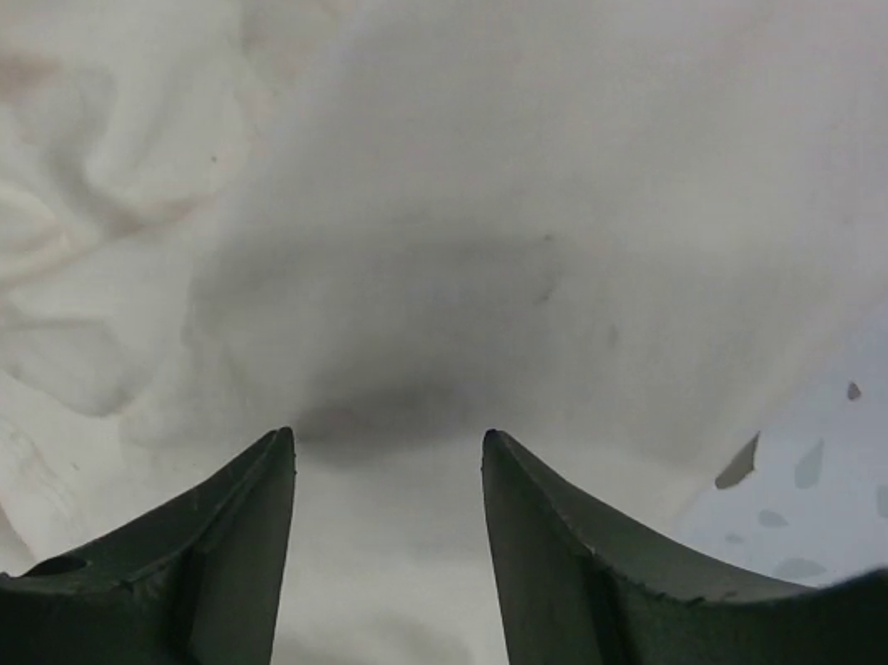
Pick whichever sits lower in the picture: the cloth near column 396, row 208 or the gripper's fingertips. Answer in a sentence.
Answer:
In the picture, the gripper's fingertips appear lower than the cloth near column 396, row 208.
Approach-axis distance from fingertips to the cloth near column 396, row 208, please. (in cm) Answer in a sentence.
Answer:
Depth-wise, along the approach, the cloth near column 396, row 208 lies in front of the fingers by 4.3 cm.
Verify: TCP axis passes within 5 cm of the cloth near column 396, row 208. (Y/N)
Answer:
Y.
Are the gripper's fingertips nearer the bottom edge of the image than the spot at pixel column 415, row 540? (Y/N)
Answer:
N.
